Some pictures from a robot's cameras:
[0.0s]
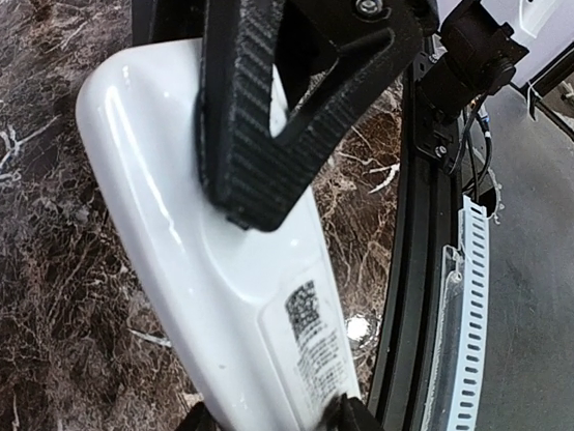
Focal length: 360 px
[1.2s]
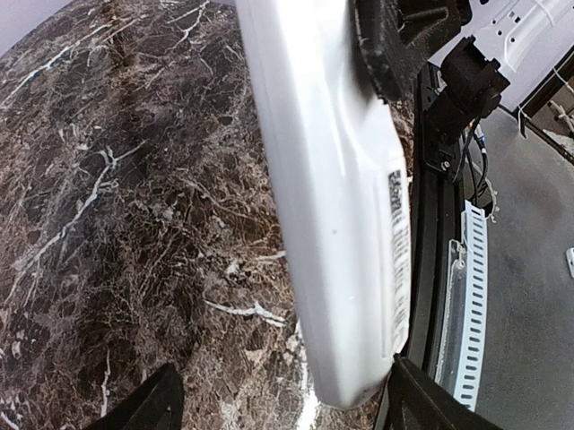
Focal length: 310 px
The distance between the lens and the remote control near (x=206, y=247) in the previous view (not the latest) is 62 millimetres.
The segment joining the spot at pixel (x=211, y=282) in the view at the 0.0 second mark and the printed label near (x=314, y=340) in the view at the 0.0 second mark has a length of 31 millimetres.
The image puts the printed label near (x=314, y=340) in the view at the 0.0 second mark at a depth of 80 millimetres.
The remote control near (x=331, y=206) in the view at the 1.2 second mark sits 62 millimetres from the camera.
